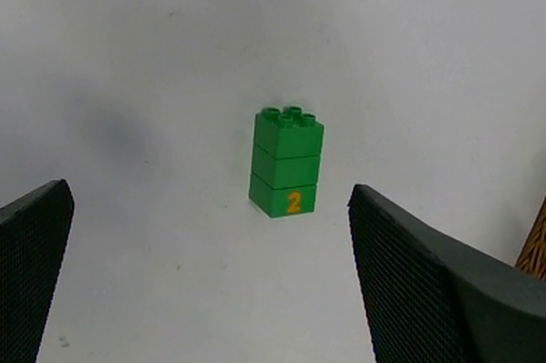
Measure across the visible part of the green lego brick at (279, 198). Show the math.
Actual span: about 4.1 cm
Edges: (249, 193), (313, 205)
Span in pixels = sqrt((313 - 249)^2 + (205 - 193)^2) = 65 px
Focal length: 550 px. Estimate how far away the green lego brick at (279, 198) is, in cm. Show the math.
Distance from the camera = focal length * actual span / span in pixels = 550 * 4.1 / 65 = 34.7 cm
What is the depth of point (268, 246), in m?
0.379
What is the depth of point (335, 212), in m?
0.396
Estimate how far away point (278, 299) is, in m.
0.399
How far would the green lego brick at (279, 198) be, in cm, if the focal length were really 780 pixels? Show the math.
Distance from the camera = focal length * actual span / span in pixels = 780 * 4.1 / 65 = 49.2 cm
